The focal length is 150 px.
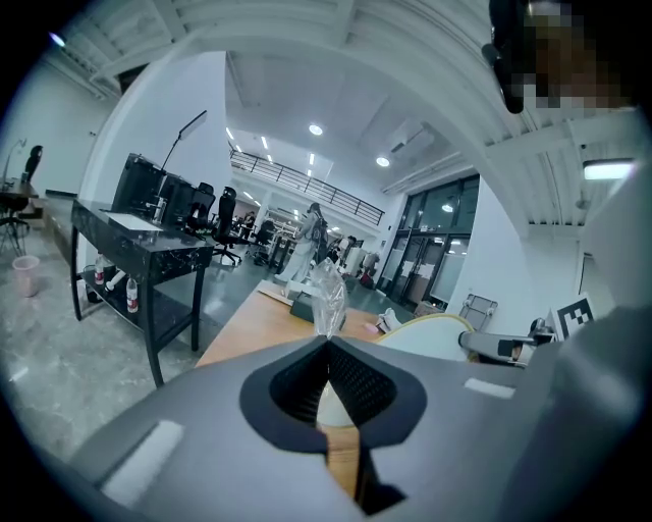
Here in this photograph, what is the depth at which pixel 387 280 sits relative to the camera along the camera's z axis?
18.398ft

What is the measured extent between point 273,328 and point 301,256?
6.874ft

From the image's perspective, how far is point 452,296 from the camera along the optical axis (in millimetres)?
2721

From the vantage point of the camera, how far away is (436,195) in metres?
4.444

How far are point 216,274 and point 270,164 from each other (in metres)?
5.912

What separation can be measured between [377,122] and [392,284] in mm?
5426

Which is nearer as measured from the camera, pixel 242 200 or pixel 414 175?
pixel 414 175

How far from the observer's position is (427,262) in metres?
4.126

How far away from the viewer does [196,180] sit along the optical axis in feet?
7.280

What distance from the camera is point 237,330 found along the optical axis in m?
0.403

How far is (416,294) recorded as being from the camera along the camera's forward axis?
414.8 cm

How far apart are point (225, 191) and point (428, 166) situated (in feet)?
18.455

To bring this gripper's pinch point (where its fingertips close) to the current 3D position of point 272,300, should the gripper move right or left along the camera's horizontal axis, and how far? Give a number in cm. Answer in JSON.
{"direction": "left", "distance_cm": 26.3}

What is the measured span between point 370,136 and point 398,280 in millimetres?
5139

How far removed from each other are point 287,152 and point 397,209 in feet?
17.343

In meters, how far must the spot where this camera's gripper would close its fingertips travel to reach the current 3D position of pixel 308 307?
0.553

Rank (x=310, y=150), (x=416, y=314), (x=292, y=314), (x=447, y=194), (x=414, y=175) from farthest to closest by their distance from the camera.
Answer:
(x=310, y=150) > (x=414, y=175) > (x=447, y=194) > (x=416, y=314) > (x=292, y=314)

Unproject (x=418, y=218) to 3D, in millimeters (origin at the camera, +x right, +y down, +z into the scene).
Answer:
(3400, -1561, 5024)

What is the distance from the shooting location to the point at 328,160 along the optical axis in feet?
19.548

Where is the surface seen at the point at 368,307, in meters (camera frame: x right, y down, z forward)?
(1.013, 1.093, 3.470)

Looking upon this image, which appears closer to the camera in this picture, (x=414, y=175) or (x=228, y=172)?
(x=228, y=172)

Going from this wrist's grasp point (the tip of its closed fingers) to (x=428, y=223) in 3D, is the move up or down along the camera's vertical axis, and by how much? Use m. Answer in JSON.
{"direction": "up", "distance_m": 1.316}

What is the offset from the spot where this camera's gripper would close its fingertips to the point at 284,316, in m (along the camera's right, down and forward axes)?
(-0.176, 0.176, 0.495)

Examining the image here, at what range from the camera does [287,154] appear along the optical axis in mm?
5743

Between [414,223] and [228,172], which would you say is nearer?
[228,172]

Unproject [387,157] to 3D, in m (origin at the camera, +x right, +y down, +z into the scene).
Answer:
(2.337, -3.900, 4.893)

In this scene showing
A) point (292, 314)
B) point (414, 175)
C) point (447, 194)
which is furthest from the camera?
point (414, 175)
